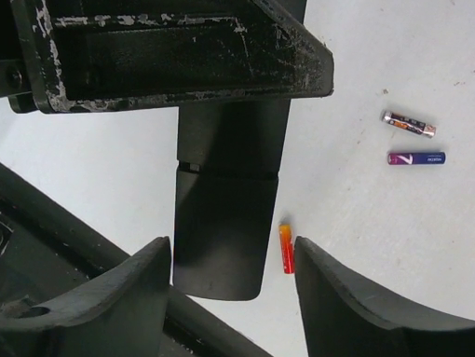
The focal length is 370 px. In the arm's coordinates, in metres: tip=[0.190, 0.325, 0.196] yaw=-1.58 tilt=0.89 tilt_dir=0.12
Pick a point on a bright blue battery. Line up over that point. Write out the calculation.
Bright blue battery: pixel (394, 158)
Where the gripper would land: (231, 244)
Gap right in the image ≈ 0.109 m
Gap up in the image ≈ 0.052 m
Image right, in the arm's axes = (cos(yaw), sin(yaw)) = (cos(-1.58), sin(-1.58)) = (-0.009, -1.000)
Image up, in the arm's axes = (-sin(yaw), cos(yaw)) = (1.000, -0.009)
Move = gap right * image right + gap up * image up = 0.109 * (-0.009, -1.000) + 0.052 * (1.000, -0.009) = (0.051, -0.109) m
New position = tip + move = (0.190, 0.325) + (0.051, -0.109) = (0.241, 0.216) m
Length of the move = sqrt(0.051^2 + (-0.109)^2) = 0.120 m
Already lined up (within 0.02 m)? 0.120 >= 0.02, so no
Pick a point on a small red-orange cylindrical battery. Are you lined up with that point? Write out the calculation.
Small red-orange cylindrical battery: pixel (287, 245)
Where the gripper would land: (231, 244)
Gap right in the image ≈ 0.018 m
Gap up in the image ≈ -0.022 m
Image right, in the arm's axes = (cos(yaw), sin(yaw)) = (cos(-1.58), sin(-1.58)) = (-0.009, -1.000)
Image up, in the arm's axes = (-sin(yaw), cos(yaw)) = (1.000, -0.009)
Move = gap right * image right + gap up * image up = 0.018 * (-0.009, -1.000) + (-0.022) * (1.000, -0.009) = (-0.022, -0.018) m
New position = tip + move = (0.190, 0.325) + (-0.022, -0.018) = (0.168, 0.307) m
Length of the move = sqrt((-0.022)^2 + (-0.018)^2) = 0.028 m
Lined up (within 0.02 m)? 0.028 >= 0.02, so no
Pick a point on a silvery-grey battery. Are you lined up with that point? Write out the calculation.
Silvery-grey battery: pixel (404, 122)
Where the gripper would land: (231, 244)
Gap right in the image ≈ 0.116 m
Gap up in the image ≈ 0.081 m
Image right, in the arm's axes = (cos(yaw), sin(yaw)) = (cos(-1.58), sin(-1.58)) = (-0.009, -1.000)
Image up, in the arm's axes = (-sin(yaw), cos(yaw)) = (1.000, -0.009)
Move = gap right * image right + gap up * image up = 0.116 * (-0.009, -1.000) + 0.081 * (1.000, -0.009) = (0.080, -0.117) m
New position = tip + move = (0.190, 0.325) + (0.080, -0.117) = (0.270, 0.208) m
Length of the move = sqrt(0.080^2 + (-0.117)^2) = 0.142 m
Lined up (within 0.02 m)? 0.142 >= 0.02, so no
